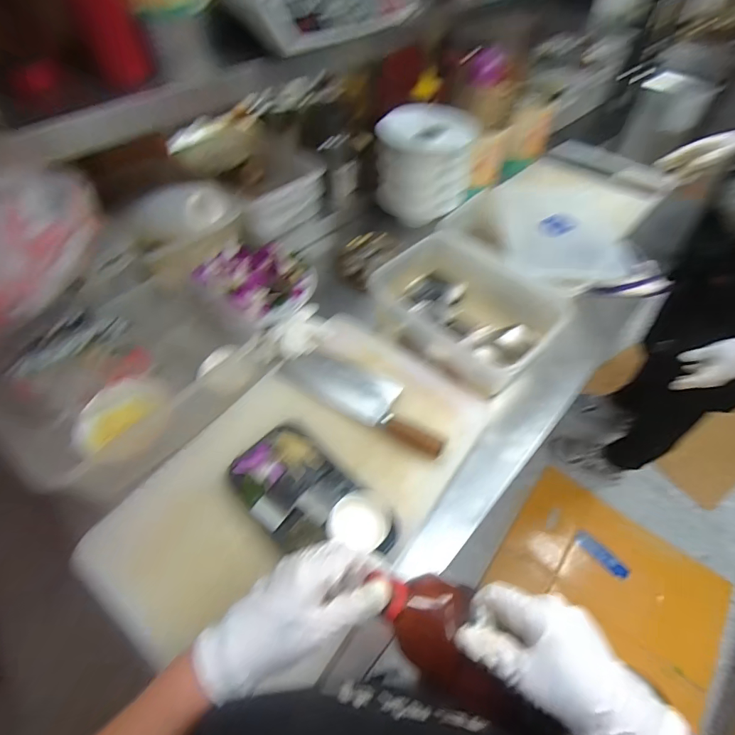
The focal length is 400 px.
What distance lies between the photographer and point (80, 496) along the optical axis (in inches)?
19.85

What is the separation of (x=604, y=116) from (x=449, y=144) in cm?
77.7

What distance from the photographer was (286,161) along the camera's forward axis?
1020 mm

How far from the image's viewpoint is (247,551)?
1.740 ft

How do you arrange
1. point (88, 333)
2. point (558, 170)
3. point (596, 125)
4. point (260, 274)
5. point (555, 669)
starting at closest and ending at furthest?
1. point (555, 669)
2. point (88, 333)
3. point (260, 274)
4. point (558, 170)
5. point (596, 125)

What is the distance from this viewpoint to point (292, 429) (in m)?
0.600

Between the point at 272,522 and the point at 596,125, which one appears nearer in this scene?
the point at 272,522

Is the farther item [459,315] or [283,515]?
[459,315]

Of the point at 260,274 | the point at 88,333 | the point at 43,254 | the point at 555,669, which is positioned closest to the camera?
the point at 555,669

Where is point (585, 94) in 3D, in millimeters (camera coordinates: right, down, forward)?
(618, -773, 1128)

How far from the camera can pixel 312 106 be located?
1.038 m

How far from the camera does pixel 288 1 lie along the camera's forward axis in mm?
554

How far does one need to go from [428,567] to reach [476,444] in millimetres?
195

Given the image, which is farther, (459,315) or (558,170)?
(558,170)

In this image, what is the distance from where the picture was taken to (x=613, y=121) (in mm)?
1289

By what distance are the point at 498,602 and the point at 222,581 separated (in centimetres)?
36.1

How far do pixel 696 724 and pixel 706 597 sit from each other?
31.8 centimetres

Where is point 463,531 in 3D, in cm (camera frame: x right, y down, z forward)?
(13.5, 23.0, 55.9)

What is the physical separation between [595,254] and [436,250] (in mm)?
307

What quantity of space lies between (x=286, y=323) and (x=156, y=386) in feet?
0.799

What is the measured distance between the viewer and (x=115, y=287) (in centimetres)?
60.6

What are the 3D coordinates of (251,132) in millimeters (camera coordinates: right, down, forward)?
(-276, -558, 945)

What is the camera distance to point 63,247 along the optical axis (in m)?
0.492
